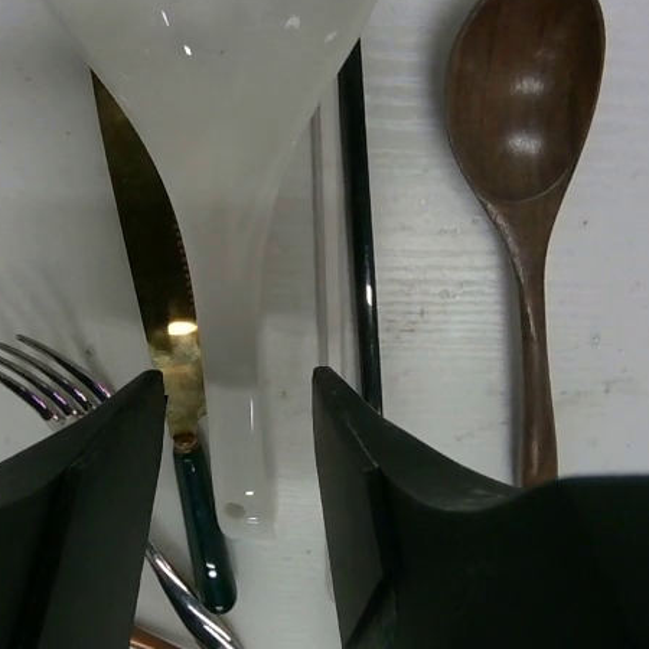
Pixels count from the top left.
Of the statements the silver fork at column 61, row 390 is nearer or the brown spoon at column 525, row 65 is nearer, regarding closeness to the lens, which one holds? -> the brown spoon is nearer
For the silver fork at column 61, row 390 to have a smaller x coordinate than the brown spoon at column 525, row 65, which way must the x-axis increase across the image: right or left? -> right
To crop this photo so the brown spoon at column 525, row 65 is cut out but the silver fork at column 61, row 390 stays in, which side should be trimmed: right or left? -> right
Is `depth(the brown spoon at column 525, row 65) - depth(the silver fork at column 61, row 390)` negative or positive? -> negative
